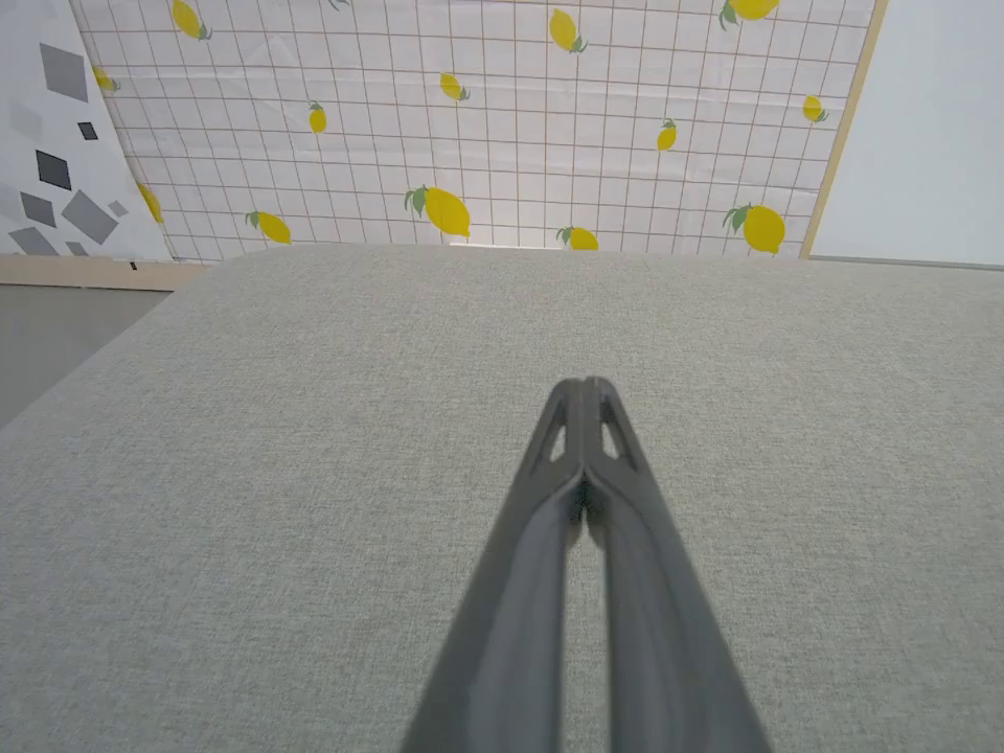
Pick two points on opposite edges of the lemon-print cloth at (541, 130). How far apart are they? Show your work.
Real size ≈ 115.2 cm
Opposite edges: (117, 130), (837, 130)
Size in pixels = 837 - 117 = 720 px
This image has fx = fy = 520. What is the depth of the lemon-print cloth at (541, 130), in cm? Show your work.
Depth = focal length × real size / size in pixels = 520 × 115.2 / 720 = 83.2 cm
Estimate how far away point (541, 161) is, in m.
0.828
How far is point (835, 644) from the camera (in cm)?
17.8
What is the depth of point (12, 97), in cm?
77.6
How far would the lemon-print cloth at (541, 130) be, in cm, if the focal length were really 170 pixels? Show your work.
Depth = focal length × real size / size in pixels = 170 × 115.2 / 720 = 27.2 cm
